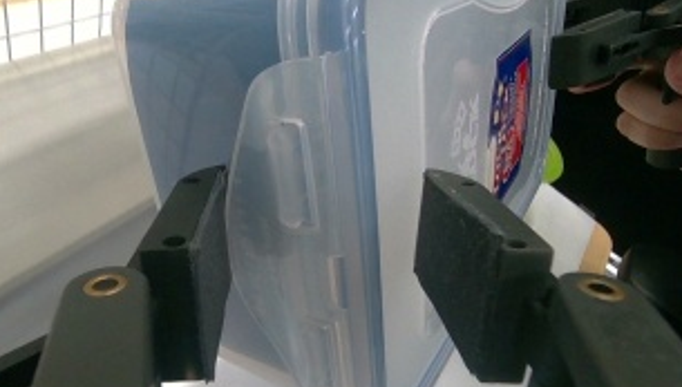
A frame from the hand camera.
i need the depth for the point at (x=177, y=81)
0.132 m

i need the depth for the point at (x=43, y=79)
0.323 m

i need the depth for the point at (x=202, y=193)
0.100 m

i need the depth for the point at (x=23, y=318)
0.228 m

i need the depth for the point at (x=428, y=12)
0.136 m

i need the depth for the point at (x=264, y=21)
0.105 m

